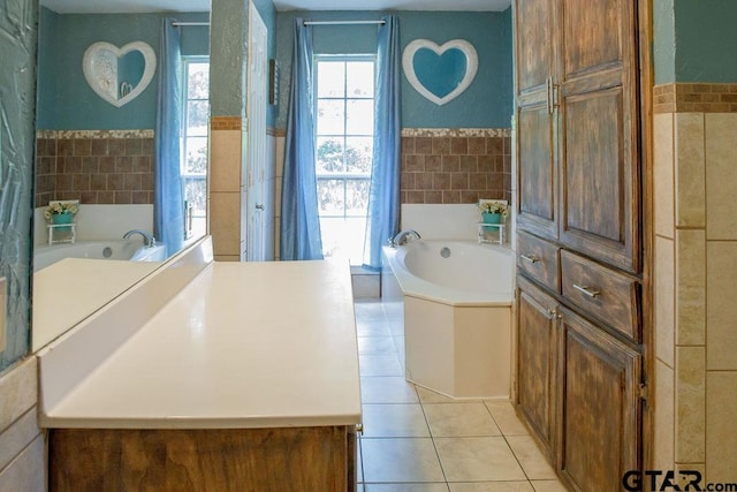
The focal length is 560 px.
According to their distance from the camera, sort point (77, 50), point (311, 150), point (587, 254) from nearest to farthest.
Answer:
point (77, 50) → point (587, 254) → point (311, 150)

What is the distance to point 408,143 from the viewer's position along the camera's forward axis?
16.2 ft

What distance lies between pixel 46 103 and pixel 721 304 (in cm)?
152

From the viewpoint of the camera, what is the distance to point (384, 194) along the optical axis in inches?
193

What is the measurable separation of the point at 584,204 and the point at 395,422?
139 centimetres

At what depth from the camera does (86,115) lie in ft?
4.00

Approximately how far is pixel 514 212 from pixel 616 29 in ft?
3.81

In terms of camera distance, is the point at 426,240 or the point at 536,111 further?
the point at 426,240

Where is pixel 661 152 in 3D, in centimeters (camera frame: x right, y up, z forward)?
(74, 24, 141)

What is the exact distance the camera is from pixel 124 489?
0.89 m

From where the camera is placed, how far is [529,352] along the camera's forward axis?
8.06ft

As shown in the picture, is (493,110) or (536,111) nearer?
(536,111)

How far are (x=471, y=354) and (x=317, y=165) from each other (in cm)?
278

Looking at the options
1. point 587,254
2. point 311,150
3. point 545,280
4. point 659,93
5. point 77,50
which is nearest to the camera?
point 77,50

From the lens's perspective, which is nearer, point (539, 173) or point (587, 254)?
point (587, 254)

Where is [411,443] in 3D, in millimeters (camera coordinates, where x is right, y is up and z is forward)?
(189, -862, 2447)

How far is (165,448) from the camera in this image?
2.91 feet

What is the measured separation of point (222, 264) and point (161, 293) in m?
0.68

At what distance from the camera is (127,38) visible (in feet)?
4.66

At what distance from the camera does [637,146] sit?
4.91 feet

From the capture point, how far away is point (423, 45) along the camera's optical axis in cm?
488

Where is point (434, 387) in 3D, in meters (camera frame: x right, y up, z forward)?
(0.35, -0.76, 3.00)

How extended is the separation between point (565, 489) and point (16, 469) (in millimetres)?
1846
